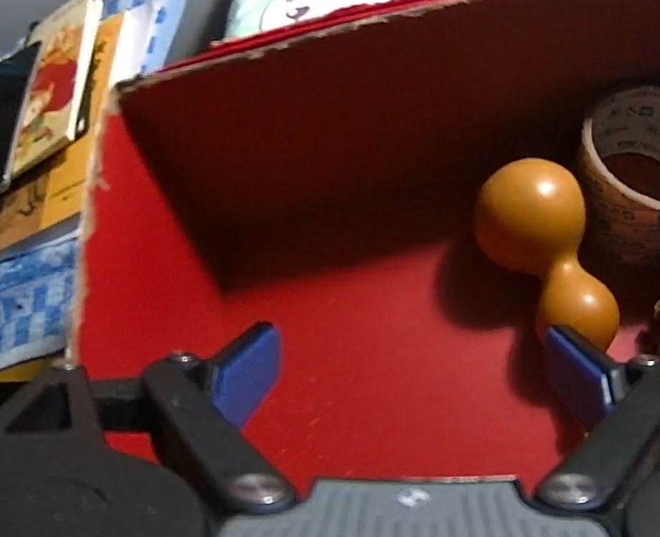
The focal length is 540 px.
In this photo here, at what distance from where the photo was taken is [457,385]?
0.828 ft

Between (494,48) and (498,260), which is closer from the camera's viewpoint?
(494,48)

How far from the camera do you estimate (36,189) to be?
1.299 feet

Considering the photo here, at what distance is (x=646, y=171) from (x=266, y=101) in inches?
8.64

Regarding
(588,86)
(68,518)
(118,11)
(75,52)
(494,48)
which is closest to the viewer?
(68,518)

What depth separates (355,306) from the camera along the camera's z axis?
0.283 meters

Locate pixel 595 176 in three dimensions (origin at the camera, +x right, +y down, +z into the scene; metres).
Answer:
(0.122, -0.041, 0.222)

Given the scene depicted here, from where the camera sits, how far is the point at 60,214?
1.220ft

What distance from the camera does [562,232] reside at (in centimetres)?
22.2

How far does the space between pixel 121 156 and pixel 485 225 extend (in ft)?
0.548

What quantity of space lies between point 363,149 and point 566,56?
4.41 inches

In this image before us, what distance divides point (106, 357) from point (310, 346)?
12.3 centimetres

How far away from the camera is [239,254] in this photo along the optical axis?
31.4 centimetres

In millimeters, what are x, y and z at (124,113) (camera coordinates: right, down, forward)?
(-95, -66, 222)

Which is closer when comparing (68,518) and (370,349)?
(68,518)

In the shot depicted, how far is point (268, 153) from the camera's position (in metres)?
0.263

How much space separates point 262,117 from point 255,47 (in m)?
0.040

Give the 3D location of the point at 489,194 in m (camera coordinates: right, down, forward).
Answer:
(0.073, -0.033, 0.236)

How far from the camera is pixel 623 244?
9.26 inches

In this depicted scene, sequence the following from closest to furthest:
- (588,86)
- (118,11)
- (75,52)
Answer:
(588,86), (75,52), (118,11)

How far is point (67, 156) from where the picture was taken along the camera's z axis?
397 millimetres

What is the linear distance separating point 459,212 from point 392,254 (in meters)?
0.045

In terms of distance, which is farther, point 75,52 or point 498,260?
point 75,52
